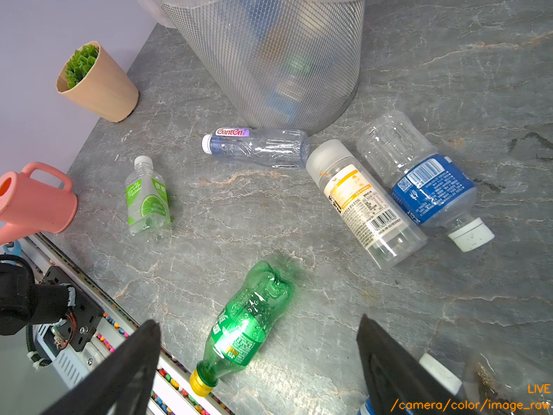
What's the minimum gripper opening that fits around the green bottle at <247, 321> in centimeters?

I'd estimate 5.9 centimeters.

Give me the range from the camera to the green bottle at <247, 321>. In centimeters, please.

It's roughly 26.4 centimeters from the lens.

